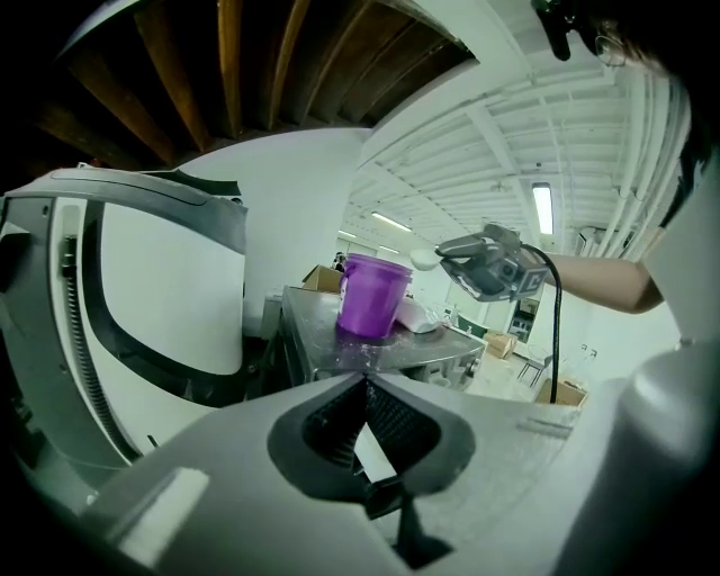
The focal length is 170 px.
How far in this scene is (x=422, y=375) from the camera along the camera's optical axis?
0.293 meters

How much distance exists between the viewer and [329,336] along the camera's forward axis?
0.306 m

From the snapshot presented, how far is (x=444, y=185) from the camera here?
218.6 cm

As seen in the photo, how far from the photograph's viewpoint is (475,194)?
209.0 centimetres

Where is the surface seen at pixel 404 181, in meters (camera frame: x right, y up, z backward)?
(0.706, 1.762, -2.459)

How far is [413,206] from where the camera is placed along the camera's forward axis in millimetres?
3196

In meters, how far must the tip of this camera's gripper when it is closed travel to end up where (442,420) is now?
0.060

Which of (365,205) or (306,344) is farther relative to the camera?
(365,205)

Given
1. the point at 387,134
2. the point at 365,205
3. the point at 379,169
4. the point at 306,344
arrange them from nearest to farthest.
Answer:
the point at 306,344 < the point at 387,134 < the point at 379,169 < the point at 365,205

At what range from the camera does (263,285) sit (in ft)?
4.681

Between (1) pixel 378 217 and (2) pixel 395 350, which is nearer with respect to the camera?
(2) pixel 395 350

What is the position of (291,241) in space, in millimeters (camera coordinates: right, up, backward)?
(-636, 443, -1468)

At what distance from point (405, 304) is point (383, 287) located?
192mm

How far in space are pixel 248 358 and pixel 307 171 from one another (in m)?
1.737

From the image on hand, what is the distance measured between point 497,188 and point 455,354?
241.7 centimetres

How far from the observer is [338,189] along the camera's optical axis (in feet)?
5.122

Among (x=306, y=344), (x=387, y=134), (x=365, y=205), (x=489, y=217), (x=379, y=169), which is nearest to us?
(x=306, y=344)

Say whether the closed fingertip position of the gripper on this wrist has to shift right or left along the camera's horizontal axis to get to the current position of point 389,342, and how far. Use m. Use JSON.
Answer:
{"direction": "right", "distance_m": 0.054}

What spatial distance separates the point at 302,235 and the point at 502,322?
20.393ft

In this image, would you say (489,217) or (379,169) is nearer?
(379,169)

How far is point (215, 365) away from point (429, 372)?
1.437 feet

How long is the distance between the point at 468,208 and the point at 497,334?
340.3 centimetres

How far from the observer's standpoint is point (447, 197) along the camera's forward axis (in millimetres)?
2492

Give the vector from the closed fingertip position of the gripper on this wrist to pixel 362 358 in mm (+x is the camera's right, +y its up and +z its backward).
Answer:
(-5, -58, -152)

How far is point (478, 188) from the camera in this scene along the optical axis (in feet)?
6.336

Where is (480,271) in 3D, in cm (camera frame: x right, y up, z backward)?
(18.9, 2.8, -23.5)

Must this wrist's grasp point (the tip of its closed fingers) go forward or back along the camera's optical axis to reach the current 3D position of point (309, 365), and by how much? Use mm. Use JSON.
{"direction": "forward", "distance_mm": 104}
